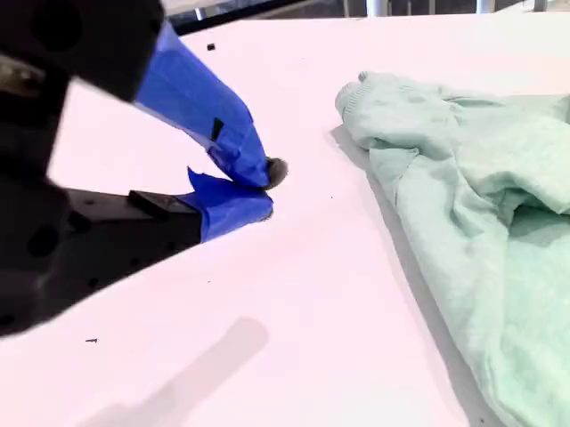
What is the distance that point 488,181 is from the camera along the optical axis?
138mm

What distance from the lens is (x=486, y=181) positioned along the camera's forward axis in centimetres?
13.8
